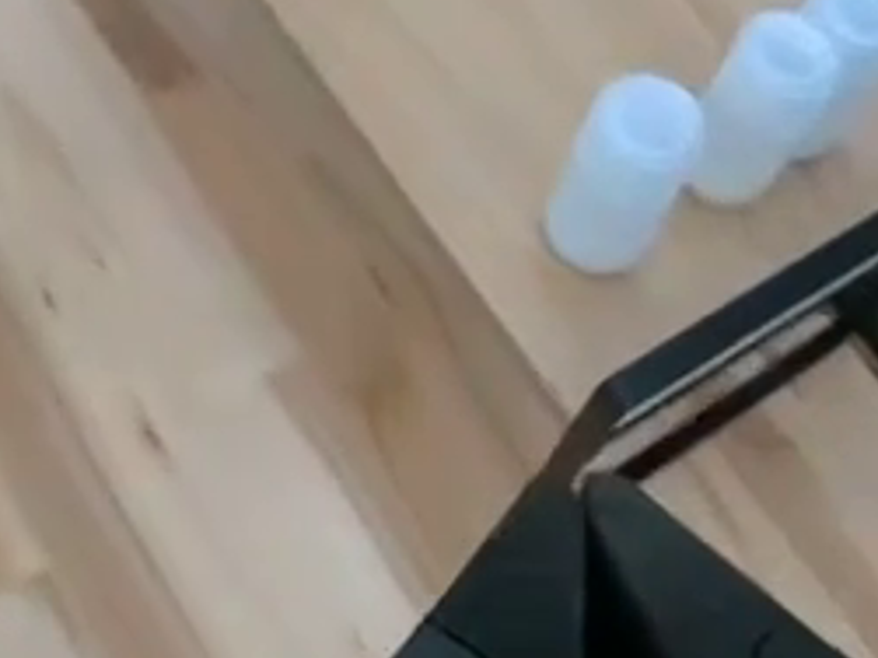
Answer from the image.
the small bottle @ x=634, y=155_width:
3.0 centimetres.
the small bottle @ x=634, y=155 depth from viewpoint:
30.5 centimetres.
